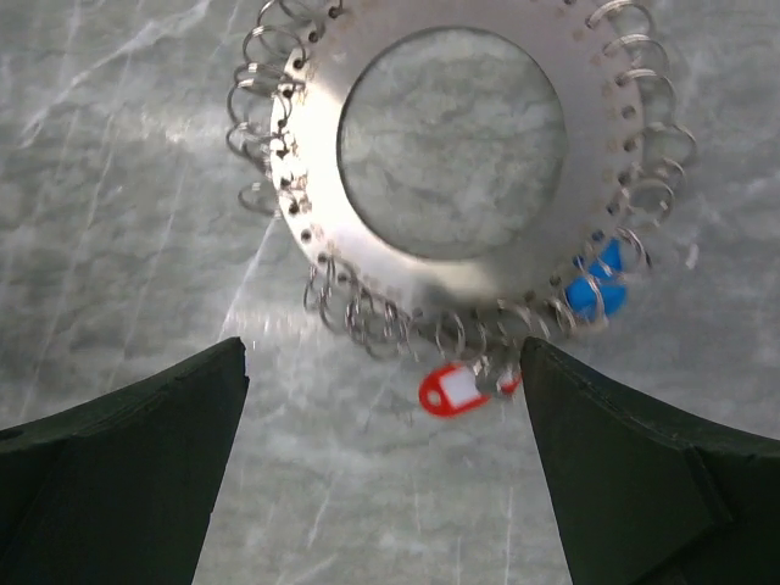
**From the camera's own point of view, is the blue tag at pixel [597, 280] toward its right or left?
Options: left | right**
right

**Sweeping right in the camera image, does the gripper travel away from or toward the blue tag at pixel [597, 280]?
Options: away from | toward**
toward

